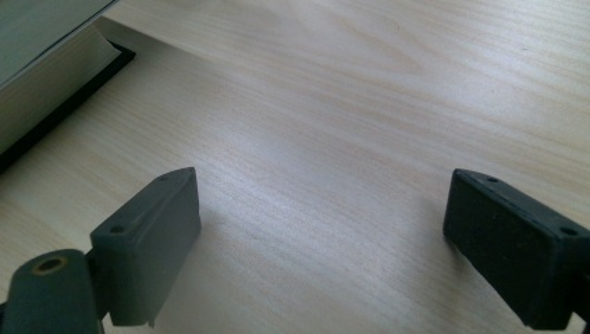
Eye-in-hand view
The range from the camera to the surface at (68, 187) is 4 inches.
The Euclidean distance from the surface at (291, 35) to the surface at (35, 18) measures 4 inches.
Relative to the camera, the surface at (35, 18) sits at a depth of 3 inches.
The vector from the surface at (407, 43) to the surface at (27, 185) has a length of 7 inches.
